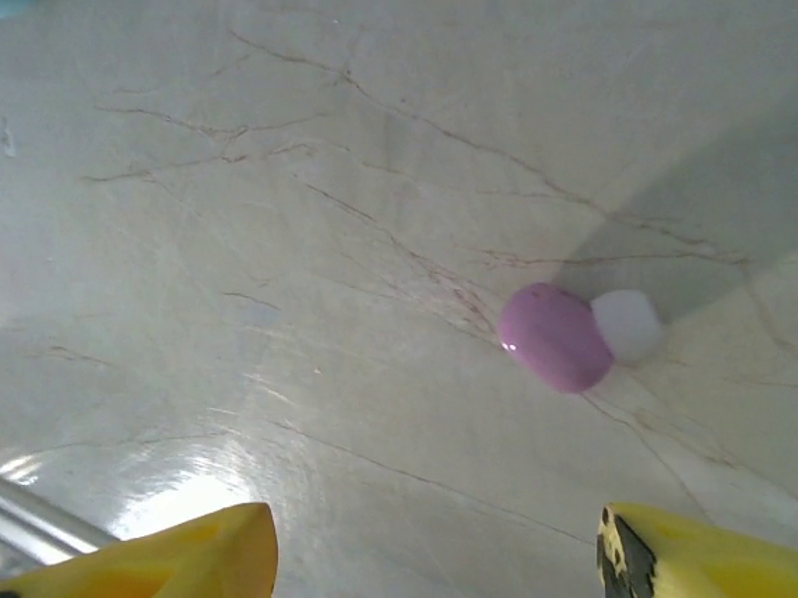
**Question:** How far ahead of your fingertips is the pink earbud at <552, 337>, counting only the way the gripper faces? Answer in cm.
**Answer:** Roughly 1.9 cm.

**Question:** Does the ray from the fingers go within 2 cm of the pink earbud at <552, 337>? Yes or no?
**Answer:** No.

